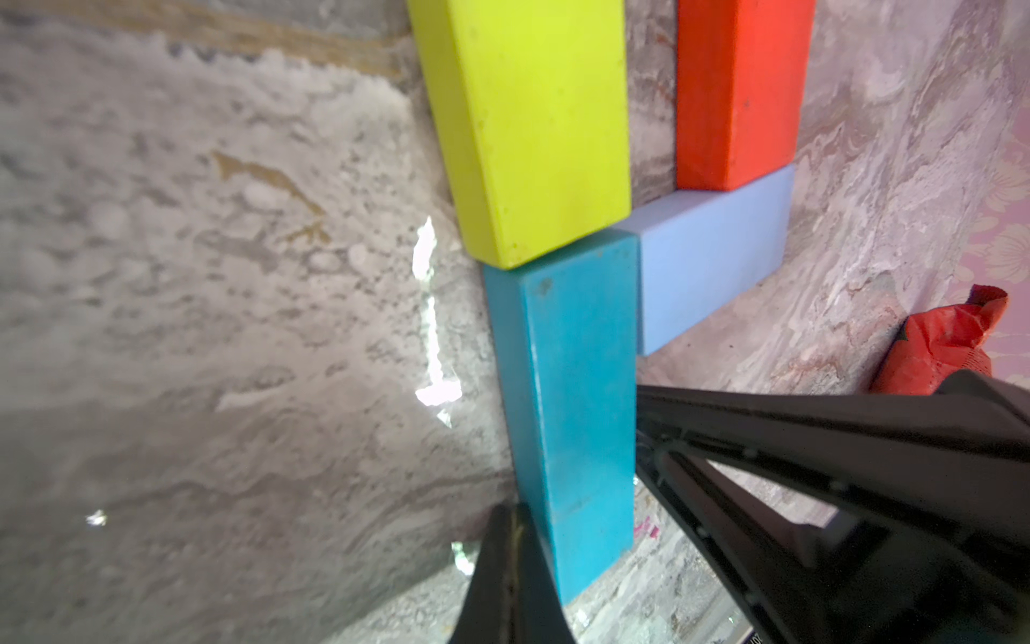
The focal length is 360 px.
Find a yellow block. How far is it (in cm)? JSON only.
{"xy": [523, 65], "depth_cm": 5.0}
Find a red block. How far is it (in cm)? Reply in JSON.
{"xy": [742, 38], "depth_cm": 7.2}
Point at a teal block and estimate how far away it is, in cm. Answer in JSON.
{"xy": [563, 302], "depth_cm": 6.6}
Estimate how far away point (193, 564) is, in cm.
6.0
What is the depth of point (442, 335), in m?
0.07
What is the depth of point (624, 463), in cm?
9.2
